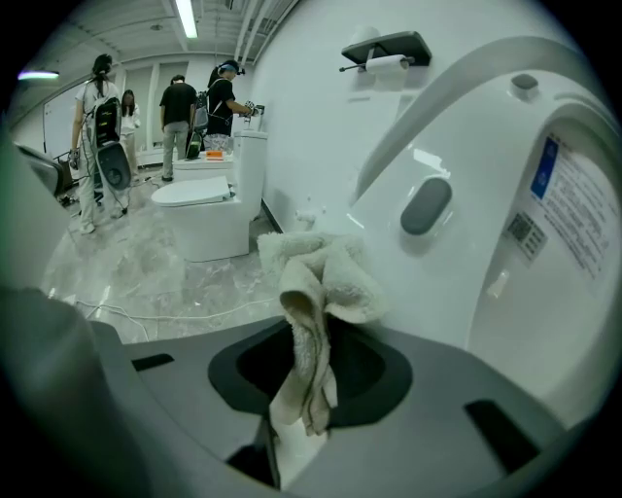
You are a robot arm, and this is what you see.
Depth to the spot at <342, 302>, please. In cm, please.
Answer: approx. 8.3 cm
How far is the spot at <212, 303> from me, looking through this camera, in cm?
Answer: approx. 61.4 cm
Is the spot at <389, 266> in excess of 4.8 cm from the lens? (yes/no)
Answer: yes
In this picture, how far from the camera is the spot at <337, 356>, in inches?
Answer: approx. 3.3 in
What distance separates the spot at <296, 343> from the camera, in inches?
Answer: approx. 3.4 in
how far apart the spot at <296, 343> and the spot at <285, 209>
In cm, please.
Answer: approx. 100.9 cm
